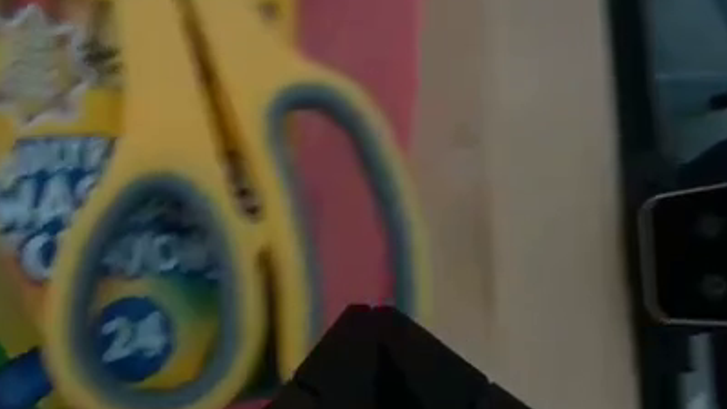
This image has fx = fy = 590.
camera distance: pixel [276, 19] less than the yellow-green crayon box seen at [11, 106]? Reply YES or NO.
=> NO
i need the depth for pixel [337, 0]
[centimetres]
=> I'd say 18.6 centimetres.
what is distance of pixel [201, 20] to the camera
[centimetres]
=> I'd estimate 12.0 centimetres.
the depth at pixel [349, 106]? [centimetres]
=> 13.1 centimetres from the camera.
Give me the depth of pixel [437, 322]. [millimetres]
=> Somewhere near 183 millimetres.
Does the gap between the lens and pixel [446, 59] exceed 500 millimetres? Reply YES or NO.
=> NO
